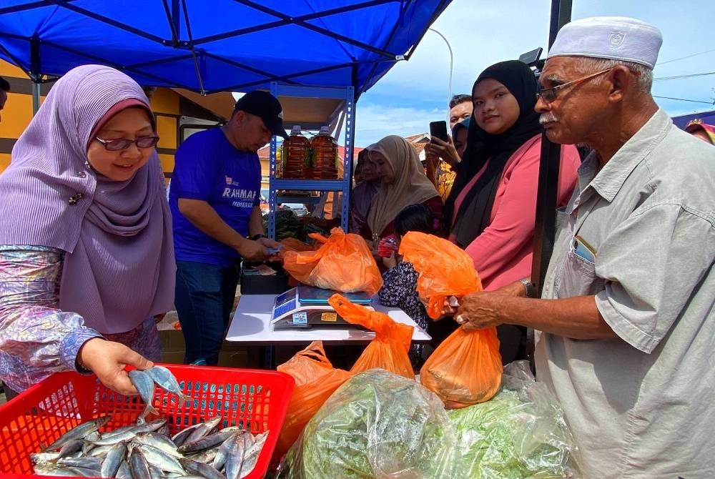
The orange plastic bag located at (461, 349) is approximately 0.6ft in width.
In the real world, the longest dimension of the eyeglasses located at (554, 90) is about 0.5ft.
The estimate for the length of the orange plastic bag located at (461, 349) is 1.3ft.
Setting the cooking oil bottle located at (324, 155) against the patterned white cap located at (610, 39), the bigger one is the cooking oil bottle.
